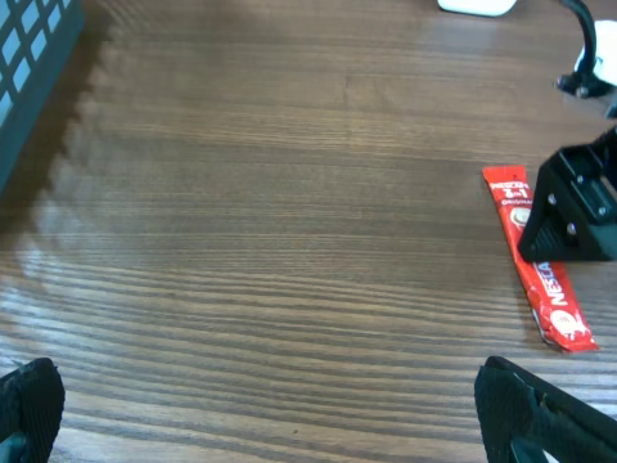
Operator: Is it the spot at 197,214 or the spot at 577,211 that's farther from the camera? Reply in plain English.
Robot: The spot at 197,214, I'd say.
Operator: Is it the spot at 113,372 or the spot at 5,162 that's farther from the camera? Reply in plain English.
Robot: The spot at 5,162, I'd say.
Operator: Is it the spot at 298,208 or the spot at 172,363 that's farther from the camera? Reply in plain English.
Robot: The spot at 298,208, I'd say.
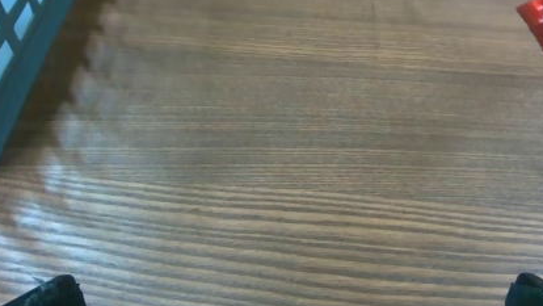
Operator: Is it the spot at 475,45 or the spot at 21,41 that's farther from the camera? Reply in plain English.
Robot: The spot at 475,45, I'd say.
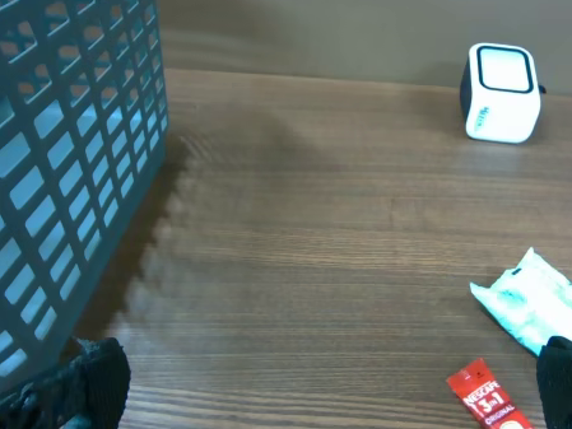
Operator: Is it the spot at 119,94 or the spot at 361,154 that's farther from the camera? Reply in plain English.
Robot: The spot at 361,154, I'd say.
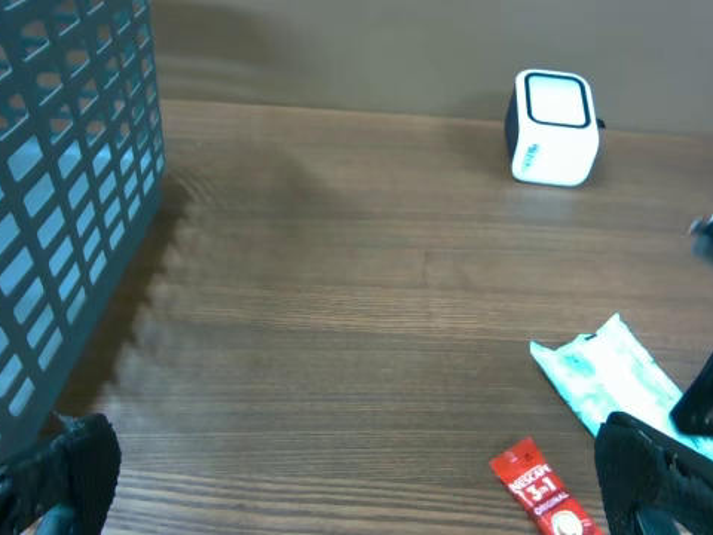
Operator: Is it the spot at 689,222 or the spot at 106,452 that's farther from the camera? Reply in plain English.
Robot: The spot at 689,222, I'd say.
